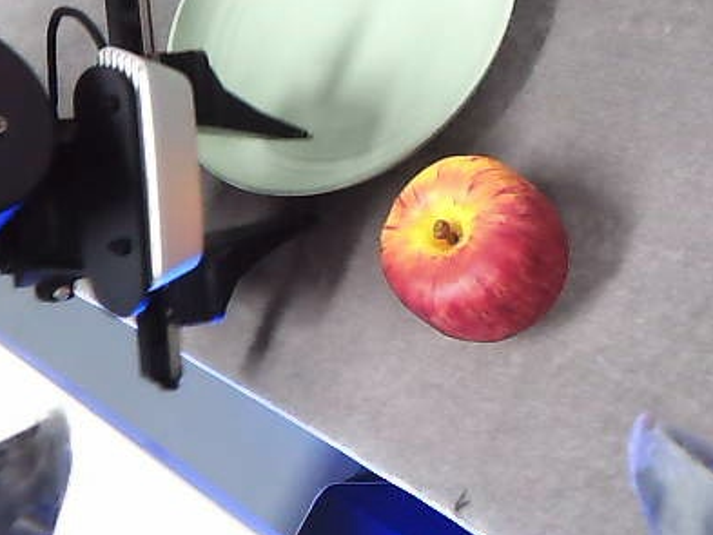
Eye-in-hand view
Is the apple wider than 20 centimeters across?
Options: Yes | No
No

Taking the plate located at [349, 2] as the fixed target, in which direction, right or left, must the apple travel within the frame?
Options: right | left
left

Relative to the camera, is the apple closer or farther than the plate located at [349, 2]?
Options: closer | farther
closer

